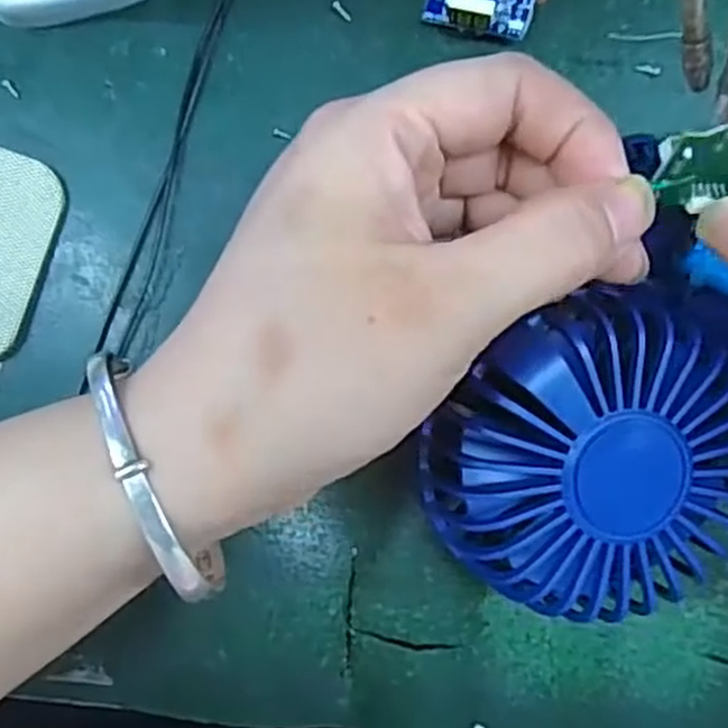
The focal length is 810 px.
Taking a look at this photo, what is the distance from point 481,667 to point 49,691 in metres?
0.135

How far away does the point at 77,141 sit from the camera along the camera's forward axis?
245 millimetres

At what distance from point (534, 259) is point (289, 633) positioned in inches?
5.67

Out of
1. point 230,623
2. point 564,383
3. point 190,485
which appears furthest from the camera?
point 230,623

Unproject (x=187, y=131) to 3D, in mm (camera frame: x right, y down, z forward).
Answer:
(-55, -72, 247)

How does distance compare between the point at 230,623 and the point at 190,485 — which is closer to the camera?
the point at 190,485

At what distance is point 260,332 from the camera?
0.536ft

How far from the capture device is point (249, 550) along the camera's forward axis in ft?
0.815

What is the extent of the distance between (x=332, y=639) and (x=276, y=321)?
0.131 meters

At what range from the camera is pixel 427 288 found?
163 mm

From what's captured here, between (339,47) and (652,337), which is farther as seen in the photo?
(339,47)

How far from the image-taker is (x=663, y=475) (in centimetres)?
21.4

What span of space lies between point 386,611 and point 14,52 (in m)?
0.209

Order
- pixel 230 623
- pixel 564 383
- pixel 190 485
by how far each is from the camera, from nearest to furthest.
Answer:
pixel 190 485 → pixel 564 383 → pixel 230 623

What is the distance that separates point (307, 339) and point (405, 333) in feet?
0.064

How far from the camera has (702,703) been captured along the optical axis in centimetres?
26.1

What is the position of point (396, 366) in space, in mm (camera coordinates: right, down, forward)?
(6, 0, 166)

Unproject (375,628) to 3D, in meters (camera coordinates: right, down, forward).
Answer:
(0.002, 0.081, 0.251)

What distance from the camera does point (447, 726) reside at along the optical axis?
25.4 cm

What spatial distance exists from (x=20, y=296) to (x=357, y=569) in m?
0.136

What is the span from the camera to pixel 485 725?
260 millimetres

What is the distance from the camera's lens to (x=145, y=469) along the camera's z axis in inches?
6.68

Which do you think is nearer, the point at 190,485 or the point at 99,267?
the point at 190,485
